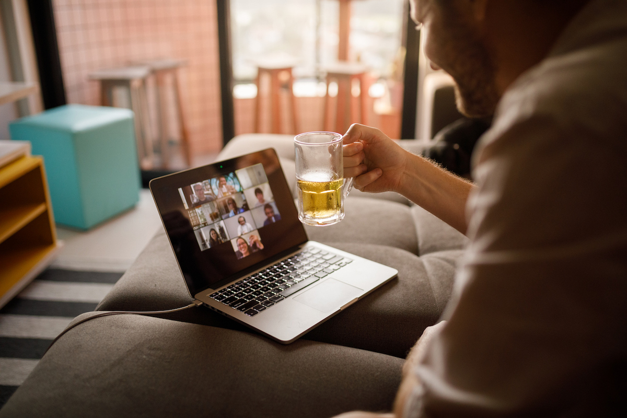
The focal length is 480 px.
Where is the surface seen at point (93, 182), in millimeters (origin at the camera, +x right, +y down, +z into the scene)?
(-1192, -146, 2588)

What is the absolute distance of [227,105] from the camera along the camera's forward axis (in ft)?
11.4

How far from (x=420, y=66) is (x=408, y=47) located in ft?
0.53

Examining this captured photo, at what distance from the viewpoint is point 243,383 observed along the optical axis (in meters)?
0.79

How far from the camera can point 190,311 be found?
3.34 ft

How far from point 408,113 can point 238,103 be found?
1.34m

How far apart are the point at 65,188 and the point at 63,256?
40 cm

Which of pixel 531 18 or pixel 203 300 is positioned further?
pixel 203 300

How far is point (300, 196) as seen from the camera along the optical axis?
101 centimetres

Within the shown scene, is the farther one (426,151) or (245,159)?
(426,151)

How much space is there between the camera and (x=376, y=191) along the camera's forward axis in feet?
3.76

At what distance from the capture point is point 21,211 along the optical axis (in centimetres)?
209

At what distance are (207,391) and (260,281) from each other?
1.07ft

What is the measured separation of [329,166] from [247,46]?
2834 millimetres

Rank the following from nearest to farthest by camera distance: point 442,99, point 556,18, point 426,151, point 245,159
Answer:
point 556,18 → point 245,159 → point 426,151 → point 442,99

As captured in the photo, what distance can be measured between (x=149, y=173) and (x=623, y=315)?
3.47 m

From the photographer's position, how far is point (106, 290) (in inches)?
82.1

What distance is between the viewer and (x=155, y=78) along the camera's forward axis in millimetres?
3543

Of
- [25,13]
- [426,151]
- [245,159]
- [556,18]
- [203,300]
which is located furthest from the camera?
[25,13]

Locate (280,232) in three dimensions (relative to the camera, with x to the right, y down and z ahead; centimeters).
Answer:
(-8, 6, 121)

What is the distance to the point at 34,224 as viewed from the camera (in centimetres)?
223

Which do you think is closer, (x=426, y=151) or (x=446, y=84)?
(x=426, y=151)

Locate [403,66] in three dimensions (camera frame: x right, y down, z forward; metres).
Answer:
(0.63, -1.01, 3.38)
